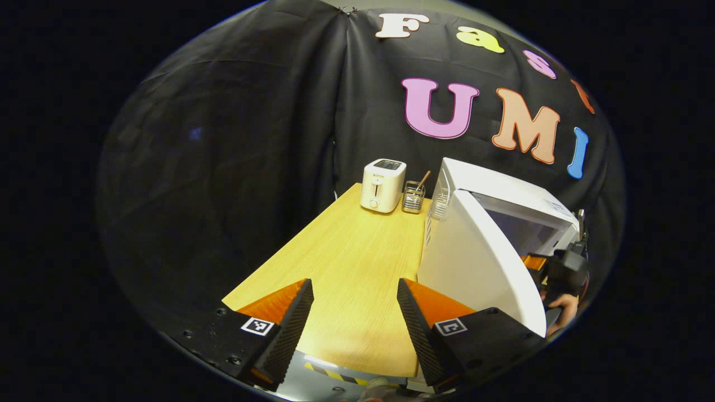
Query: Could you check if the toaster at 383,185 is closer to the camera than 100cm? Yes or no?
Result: Yes.
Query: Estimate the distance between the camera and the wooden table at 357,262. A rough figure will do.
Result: 41cm.
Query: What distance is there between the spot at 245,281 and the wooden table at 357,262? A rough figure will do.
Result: 27cm.
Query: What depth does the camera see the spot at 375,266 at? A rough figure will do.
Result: 40cm.
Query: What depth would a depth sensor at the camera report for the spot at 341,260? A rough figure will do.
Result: 41cm.
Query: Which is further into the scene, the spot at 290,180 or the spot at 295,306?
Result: The spot at 290,180.
